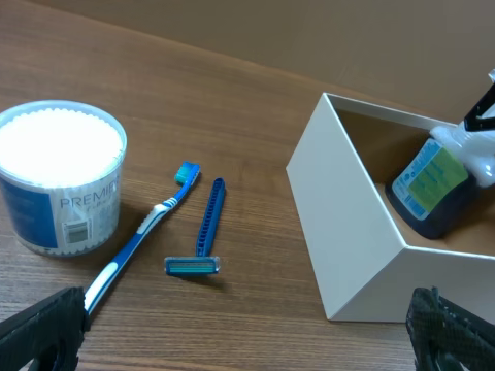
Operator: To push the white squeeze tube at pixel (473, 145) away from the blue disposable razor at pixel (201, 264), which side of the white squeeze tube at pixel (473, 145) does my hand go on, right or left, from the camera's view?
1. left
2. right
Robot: 1.
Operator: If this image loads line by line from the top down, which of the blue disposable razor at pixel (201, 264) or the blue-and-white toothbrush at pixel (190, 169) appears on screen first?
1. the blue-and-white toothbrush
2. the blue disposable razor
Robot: 1.
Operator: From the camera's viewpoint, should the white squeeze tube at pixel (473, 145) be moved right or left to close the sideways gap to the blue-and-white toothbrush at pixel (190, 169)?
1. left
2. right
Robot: 1.
